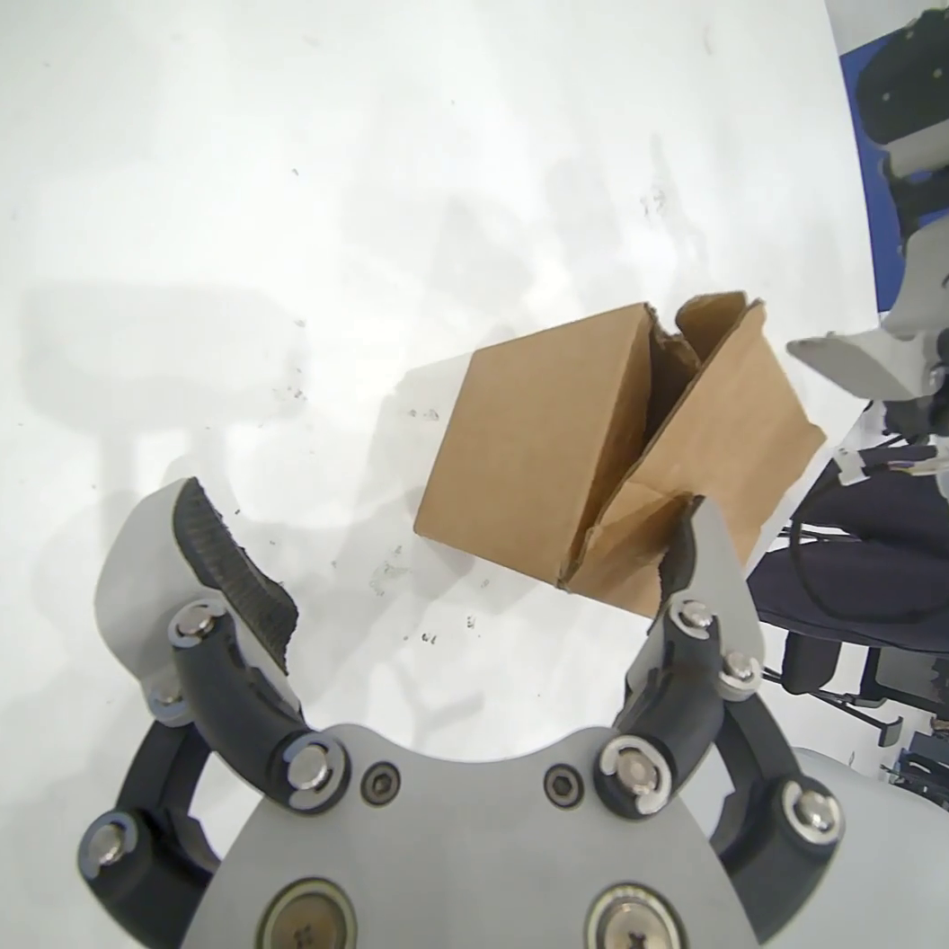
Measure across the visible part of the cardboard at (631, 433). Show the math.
Actual size ≈ 12.1 cm
Edge pixels: (467, 374), (787, 489)
Size in pixels = √((787 - 467)² + (489 - 374)²) = 340 px
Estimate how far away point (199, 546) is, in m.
0.084
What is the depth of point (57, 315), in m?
0.106
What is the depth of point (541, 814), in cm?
5.3
